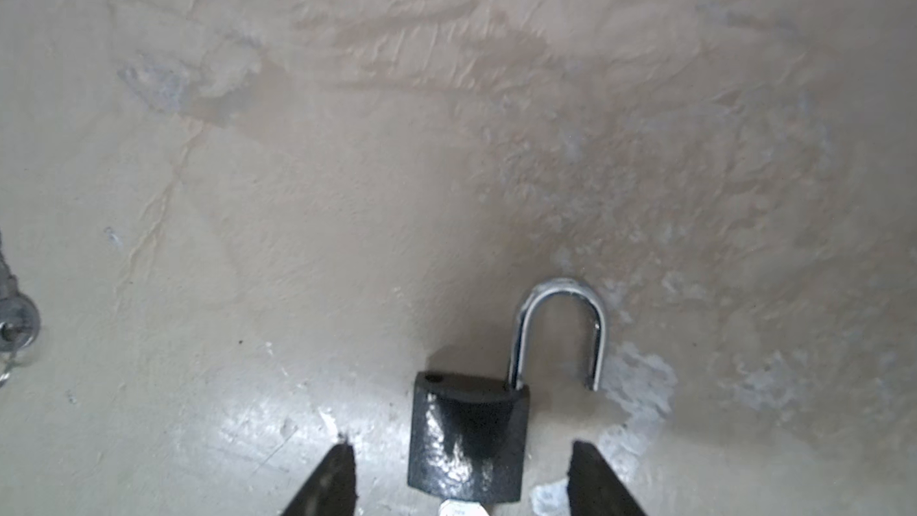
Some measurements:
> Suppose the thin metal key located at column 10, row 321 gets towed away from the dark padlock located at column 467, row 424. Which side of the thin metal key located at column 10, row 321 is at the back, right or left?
right
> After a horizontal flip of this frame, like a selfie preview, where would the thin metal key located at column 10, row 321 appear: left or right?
right
